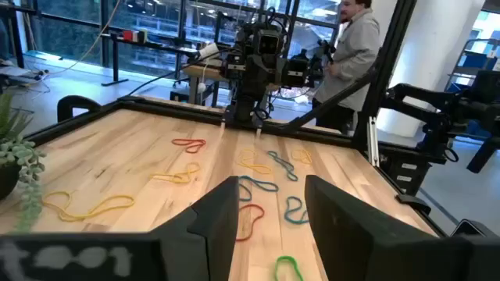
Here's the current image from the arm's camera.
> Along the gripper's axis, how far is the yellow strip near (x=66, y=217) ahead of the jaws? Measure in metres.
That'd be 0.169 metres.
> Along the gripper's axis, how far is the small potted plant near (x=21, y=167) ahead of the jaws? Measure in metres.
That'd be 0.190 metres.
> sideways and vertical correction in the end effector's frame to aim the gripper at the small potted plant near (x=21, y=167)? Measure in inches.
It's 11.9 inches left and 3.2 inches down.
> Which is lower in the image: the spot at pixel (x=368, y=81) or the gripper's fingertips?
In the image, the gripper's fingertips appear lower than the spot at pixel (x=368, y=81).
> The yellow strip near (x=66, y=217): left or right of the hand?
Should be left.
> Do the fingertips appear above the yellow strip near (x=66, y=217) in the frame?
Yes.
